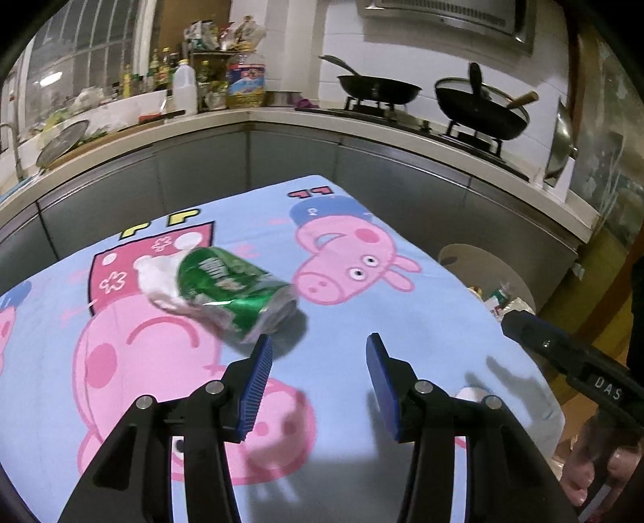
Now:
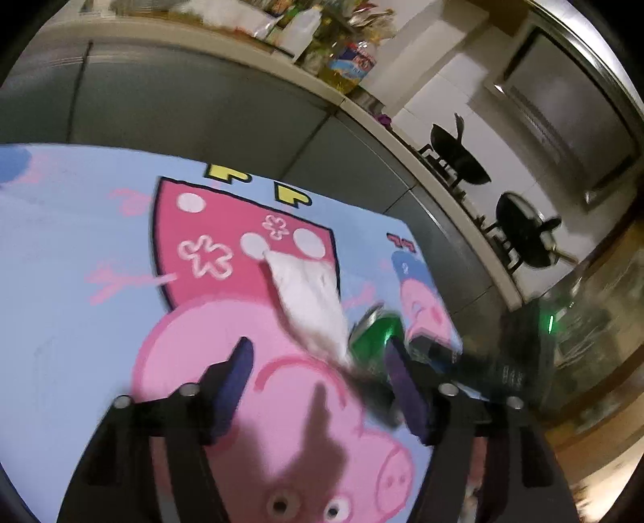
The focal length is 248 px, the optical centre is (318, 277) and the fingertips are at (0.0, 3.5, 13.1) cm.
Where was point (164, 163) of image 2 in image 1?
[97, 246]
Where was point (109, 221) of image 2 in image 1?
[70, 290]
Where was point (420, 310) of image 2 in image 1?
[333, 239]
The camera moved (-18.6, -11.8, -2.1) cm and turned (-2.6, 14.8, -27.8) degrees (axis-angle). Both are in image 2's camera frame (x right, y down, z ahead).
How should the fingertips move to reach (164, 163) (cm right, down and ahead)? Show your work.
In image 1: (97, 246)
Lens distortion: too large to triangulate
Estimated depth ≈ 19.6 cm
Right of the camera ≈ -15.7 cm
Down from the camera ≈ -11.6 cm
From the fingertips = (right, down, depth) - fingertips = (-15.7, -11.6, 19.6) - (0.0, 3.5, 13.1) = (-15.7, -15.1, 6.5) cm
Would closing now pinch that exact spot? no
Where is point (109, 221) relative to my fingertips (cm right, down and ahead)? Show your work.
In image 1: (70, 290)
Lens distortion: too large to triangulate
Estimated depth ≈ 13.2 cm
Right of the camera ≈ -15.7 cm
Down from the camera ≈ -4.2 cm
From the fingertips = (right, down, depth) - fingertips = (-15.7, -4.2, 13.2) - (0.0, 3.5, 13.1) = (-15.7, -7.7, 0.1) cm
Would closing now pinch that exact spot? no
